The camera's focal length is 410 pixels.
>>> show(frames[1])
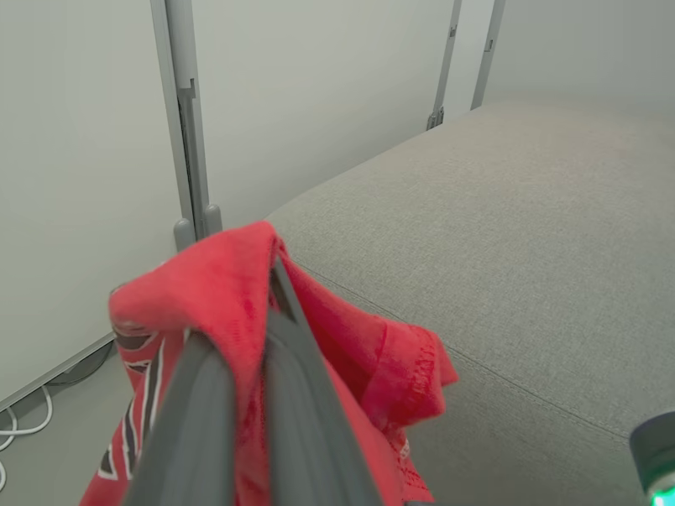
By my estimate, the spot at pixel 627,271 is 50.3 centimeters from the camera.
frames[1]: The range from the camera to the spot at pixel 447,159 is 74.7 centimeters.
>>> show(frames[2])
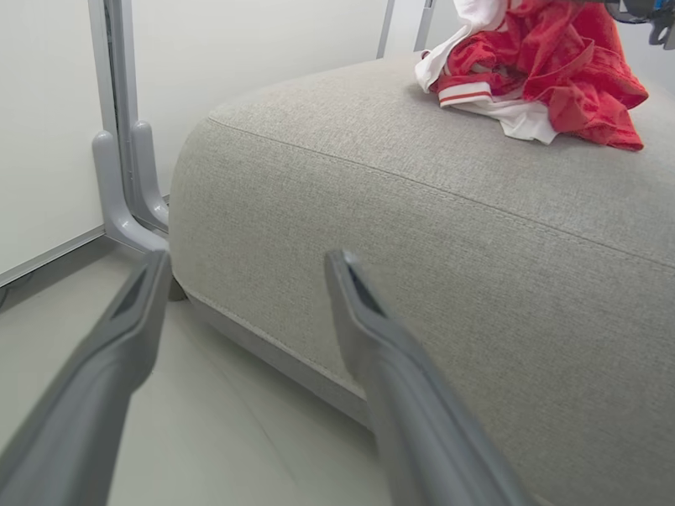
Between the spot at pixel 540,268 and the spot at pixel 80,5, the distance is 60.5 centimeters.
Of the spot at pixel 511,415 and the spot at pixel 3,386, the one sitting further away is the spot at pixel 3,386.
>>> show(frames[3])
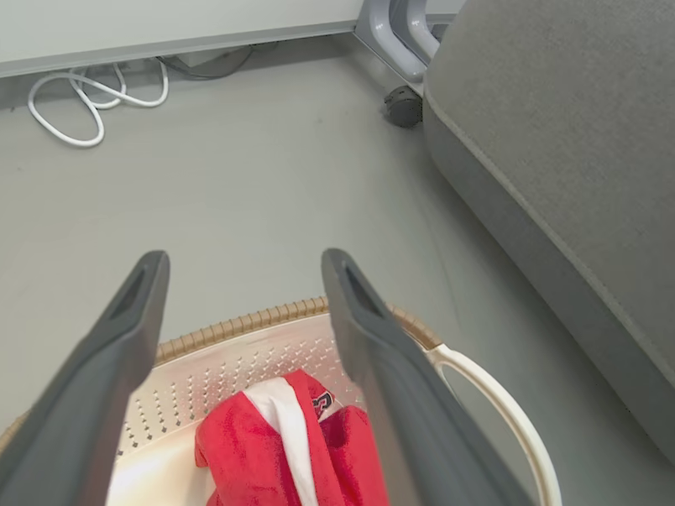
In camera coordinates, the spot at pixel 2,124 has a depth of 45.6 centimeters.
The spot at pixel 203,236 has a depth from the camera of 46.0 centimeters.
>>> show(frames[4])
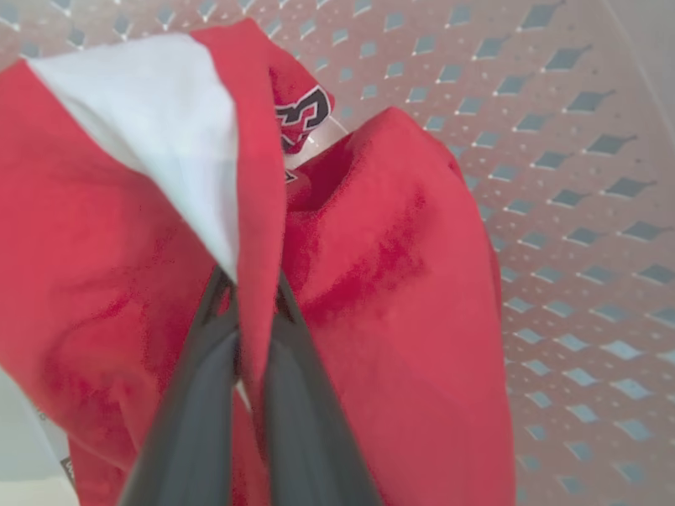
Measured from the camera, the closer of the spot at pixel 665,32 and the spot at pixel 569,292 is the spot at pixel 665,32.
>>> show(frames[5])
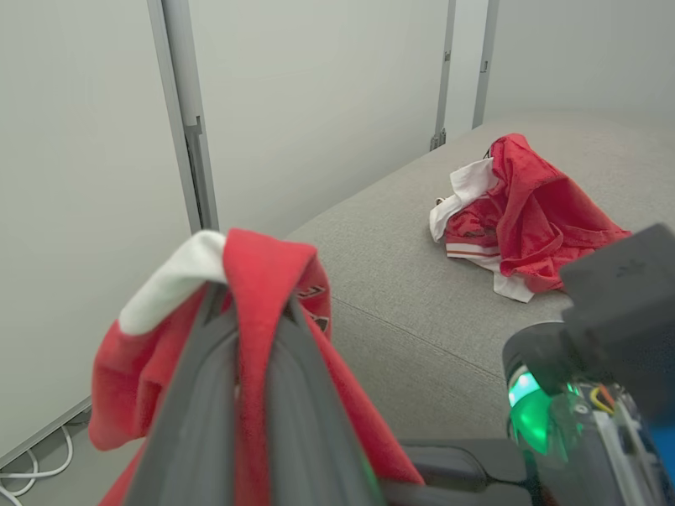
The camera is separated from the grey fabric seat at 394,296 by 49.8 centimeters.
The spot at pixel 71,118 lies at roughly 52.0 centimeters from the camera.
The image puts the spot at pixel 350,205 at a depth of 71.2 centimeters.
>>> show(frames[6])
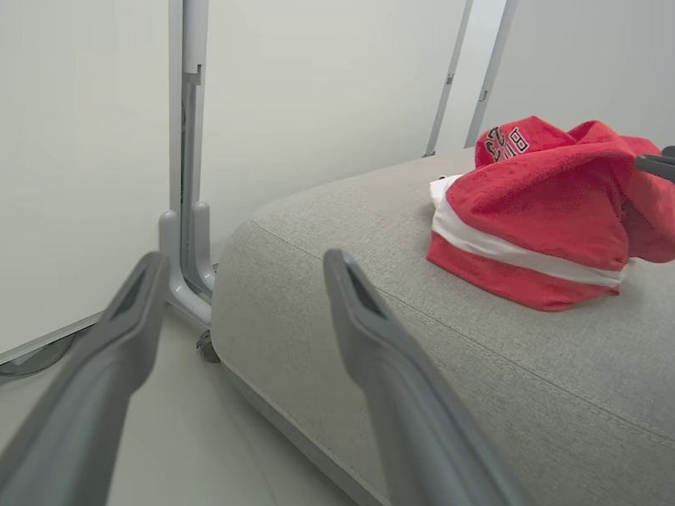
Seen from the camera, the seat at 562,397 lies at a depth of 34.8 centimeters.
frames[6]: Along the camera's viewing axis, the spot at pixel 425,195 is 61.1 centimeters out.
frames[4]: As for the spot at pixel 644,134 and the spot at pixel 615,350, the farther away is the spot at pixel 615,350.
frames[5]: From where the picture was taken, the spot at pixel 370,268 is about 53.8 centimeters away.
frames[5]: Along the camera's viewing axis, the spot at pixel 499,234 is 46.3 centimeters out.
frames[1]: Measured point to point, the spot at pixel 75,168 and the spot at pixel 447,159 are 61.4 centimeters apart.
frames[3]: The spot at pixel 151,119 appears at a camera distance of 53.4 centimeters.
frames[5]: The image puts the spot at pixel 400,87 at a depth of 127.8 centimeters.
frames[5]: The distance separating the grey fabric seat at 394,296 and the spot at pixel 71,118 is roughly 50.6 centimeters.
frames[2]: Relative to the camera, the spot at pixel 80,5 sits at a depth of 46.9 centimeters.
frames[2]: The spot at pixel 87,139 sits 55.7 centimeters from the camera.
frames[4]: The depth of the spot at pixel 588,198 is 12.8 centimeters.
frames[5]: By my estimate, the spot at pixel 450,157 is 89.5 centimeters from the camera.
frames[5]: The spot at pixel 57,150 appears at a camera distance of 51.6 centimeters.
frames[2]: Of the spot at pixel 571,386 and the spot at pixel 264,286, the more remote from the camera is the spot at pixel 264,286.
